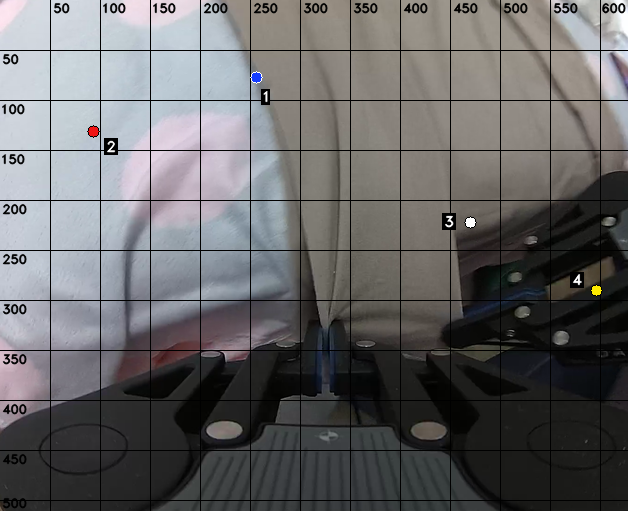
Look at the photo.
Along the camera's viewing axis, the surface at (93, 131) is 163 millimeters out.
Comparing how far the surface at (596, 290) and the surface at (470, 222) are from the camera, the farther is the surface at (470, 222).
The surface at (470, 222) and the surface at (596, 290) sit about 96 millimeters from each other.
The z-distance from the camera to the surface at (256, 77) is 188 millimeters.
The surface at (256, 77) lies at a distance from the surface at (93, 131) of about 103 millimeters.
